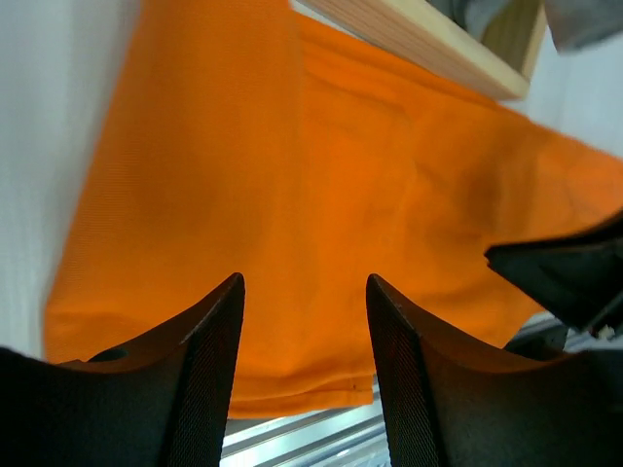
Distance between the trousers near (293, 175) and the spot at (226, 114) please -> Estimated: 5.6 cm.
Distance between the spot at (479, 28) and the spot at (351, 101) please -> Estimated: 13.0 cm.
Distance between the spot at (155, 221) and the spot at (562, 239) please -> Estimated: 31.0 cm.
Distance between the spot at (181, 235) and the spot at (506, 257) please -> Estimated: 24.6 cm.
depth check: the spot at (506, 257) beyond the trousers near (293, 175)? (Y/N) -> Y.
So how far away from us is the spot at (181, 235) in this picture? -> Estimated at 21.5 cm.
